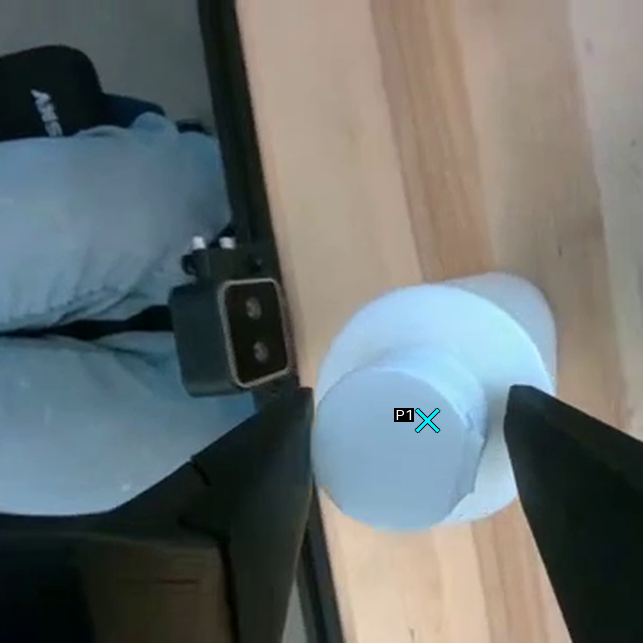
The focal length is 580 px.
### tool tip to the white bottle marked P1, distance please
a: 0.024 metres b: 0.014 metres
b

